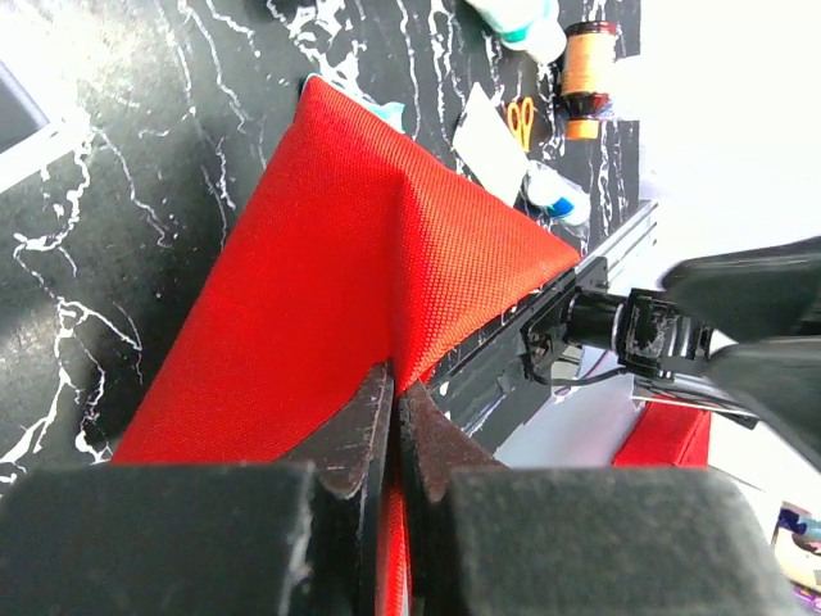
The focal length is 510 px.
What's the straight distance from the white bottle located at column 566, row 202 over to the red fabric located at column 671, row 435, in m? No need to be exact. Approximately 0.57 m.
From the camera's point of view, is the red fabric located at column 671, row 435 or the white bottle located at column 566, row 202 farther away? The red fabric.
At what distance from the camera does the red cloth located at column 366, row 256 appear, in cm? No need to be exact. Approximately 16 cm.
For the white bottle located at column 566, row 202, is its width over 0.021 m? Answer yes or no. Yes.
